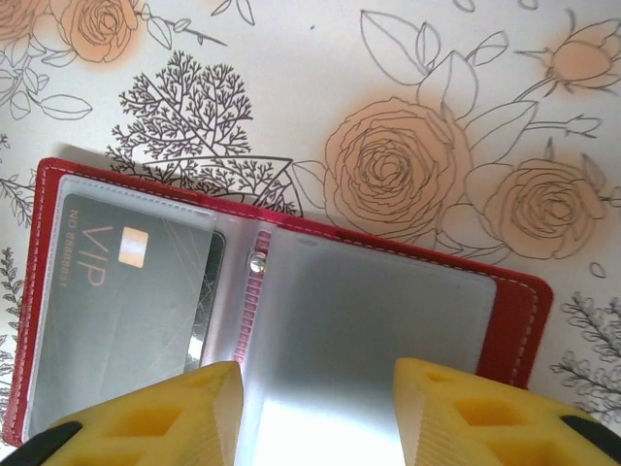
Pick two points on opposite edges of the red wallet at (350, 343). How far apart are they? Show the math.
Actual span ≈ 16.1 cm
Edges: (23, 300), (531, 368)
Apparent span = √((531 − 23)² + (368 − 300)²) = 513 px
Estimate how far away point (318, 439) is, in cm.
11.2
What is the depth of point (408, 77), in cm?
10.4
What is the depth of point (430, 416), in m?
0.07
